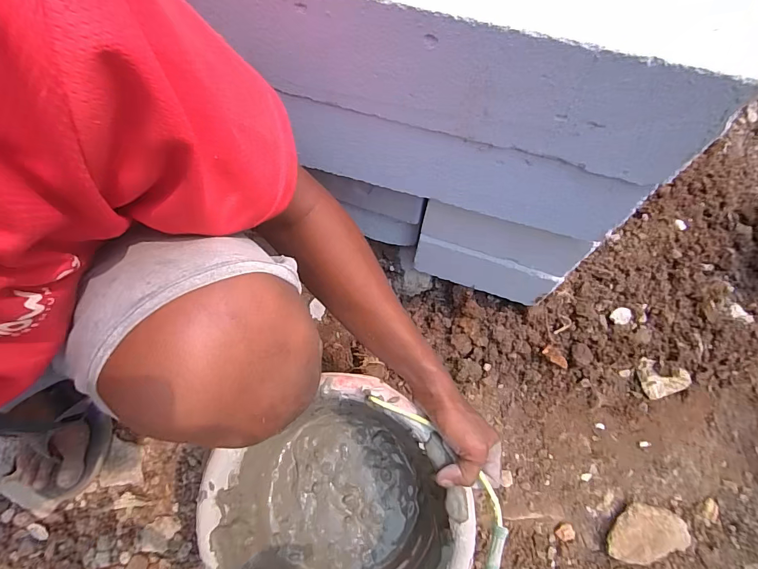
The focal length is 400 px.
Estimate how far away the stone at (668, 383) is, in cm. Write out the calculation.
Edge pixels: (637, 378), (691, 378)
Physical span ≈ 8.9 cm
Span in the image = 691 - 637 = 54 px
Depth = focal length · physical span / span in the image = 400 · 8.9 / 54 = 65.9 cm
